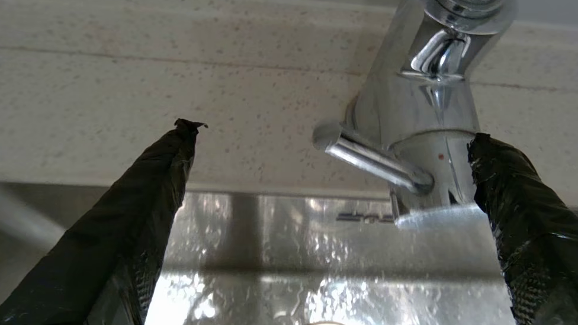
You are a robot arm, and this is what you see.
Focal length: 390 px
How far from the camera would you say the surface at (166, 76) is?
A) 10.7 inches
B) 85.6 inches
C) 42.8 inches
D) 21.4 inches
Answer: A
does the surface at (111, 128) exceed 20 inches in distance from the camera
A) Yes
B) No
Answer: B
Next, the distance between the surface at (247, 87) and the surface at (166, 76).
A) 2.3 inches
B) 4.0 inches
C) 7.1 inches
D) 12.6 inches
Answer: A
